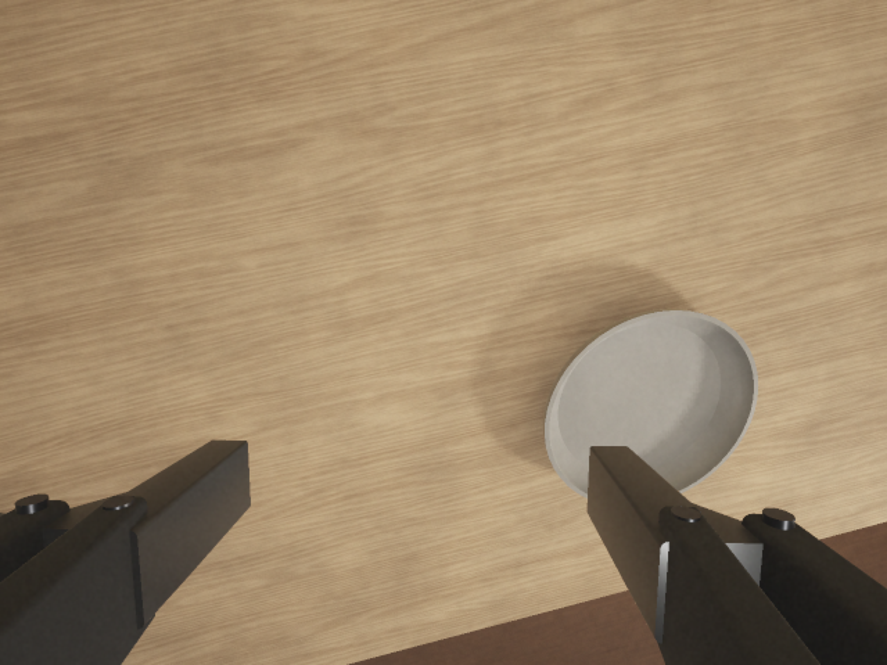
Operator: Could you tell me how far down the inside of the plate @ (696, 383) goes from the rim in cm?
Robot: 1.9 centimeters
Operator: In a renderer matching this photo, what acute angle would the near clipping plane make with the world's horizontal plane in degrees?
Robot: 23°
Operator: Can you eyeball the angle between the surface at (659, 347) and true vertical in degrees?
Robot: 90°
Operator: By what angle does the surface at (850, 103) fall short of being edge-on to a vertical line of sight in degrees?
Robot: 90°
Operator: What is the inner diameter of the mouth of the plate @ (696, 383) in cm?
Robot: 15.8 centimeters
